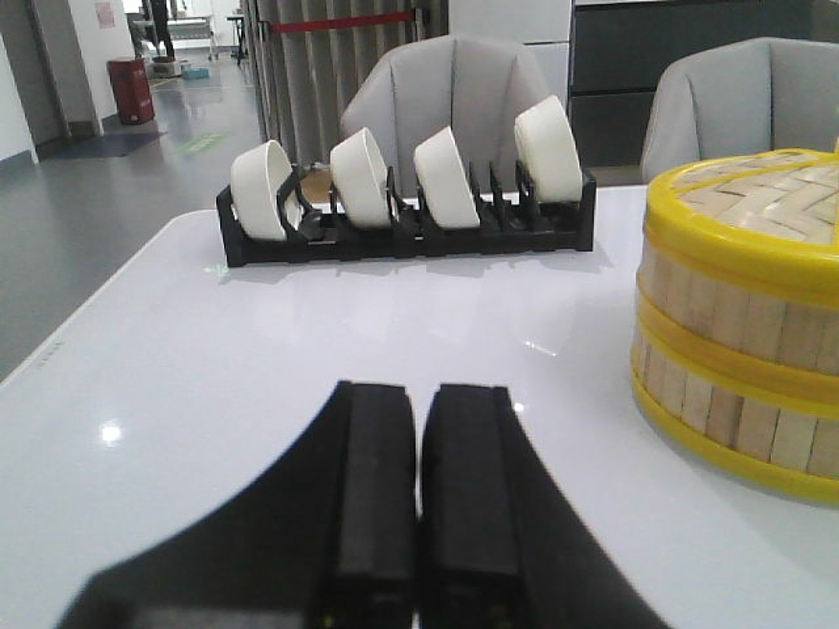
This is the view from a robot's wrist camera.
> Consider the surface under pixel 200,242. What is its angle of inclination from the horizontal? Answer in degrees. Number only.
0
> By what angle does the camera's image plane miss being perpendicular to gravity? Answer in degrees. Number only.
63
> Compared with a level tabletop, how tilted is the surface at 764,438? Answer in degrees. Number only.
89
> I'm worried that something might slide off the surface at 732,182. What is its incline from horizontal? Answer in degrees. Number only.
15
